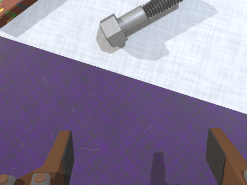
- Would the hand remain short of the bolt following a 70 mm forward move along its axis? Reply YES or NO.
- YES.
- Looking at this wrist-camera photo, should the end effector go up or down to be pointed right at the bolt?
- Up.
